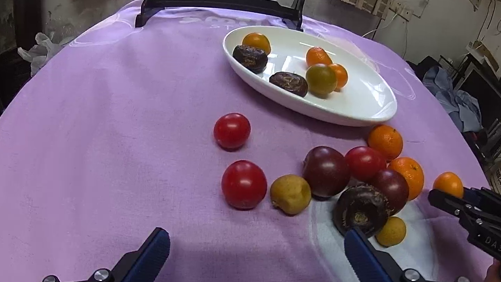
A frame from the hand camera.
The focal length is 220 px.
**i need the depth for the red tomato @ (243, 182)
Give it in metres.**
About 0.134 m

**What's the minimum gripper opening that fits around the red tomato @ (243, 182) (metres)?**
About 0.029 m

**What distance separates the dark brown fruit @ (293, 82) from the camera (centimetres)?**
About 20.5 cm

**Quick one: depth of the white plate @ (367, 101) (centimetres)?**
About 27.2 cm

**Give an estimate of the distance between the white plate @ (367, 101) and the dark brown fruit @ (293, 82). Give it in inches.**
About 5.5 in

